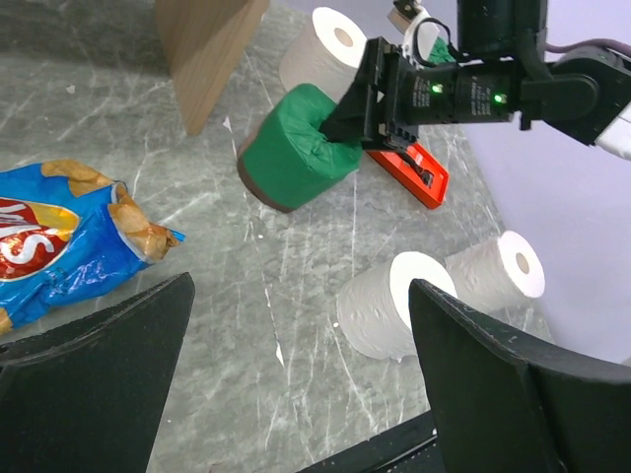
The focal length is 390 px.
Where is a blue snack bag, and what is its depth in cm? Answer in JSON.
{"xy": [77, 238], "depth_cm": 27.8}
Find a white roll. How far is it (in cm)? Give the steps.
Pixel: (496, 275)
Edge pixels: (484, 242), (510, 306)
Size in pixels = √((510 − 484)² + (306 − 242)²) = 69 px
True size ≈ 10.7 cm
Distance = focal length × true size ÷ size in pixels = 390 × 10.7 ÷ 69 = 60.5 cm
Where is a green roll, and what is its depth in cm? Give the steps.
Pixel: (290, 165)
Edge pixels: (270, 114), (322, 192)
Size in pixels = √((322 − 270)² + (192 − 114)²) = 94 px
True size ≈ 10.6 cm
Distance = focal length × true size ÷ size in pixels = 390 × 10.6 ÷ 94 = 44.0 cm
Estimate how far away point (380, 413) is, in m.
0.463
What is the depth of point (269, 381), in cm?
40.3
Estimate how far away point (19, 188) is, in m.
0.315
